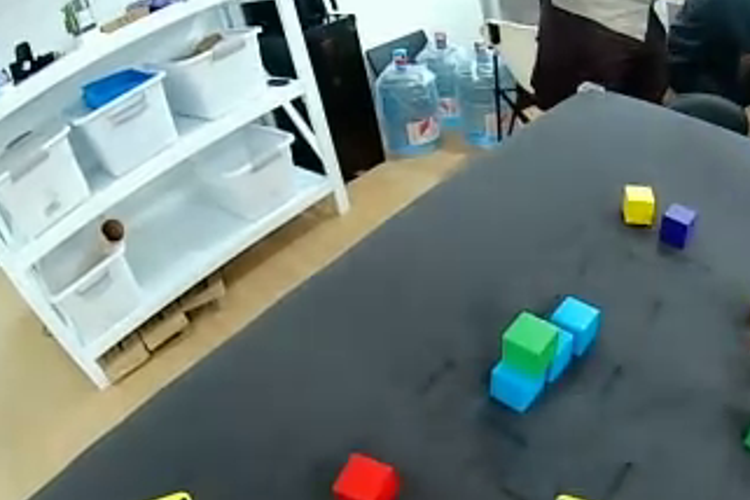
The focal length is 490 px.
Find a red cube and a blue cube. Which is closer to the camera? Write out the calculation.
Red cube: pixel (365, 487), depth ≈ 30.3 cm
Blue cube: pixel (573, 314), depth ≈ 36.4 cm
Compare the depths: 30.3 < 36.4
Closer to the camera: red cube
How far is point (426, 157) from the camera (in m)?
2.082
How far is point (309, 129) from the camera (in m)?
1.746
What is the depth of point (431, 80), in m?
1.909
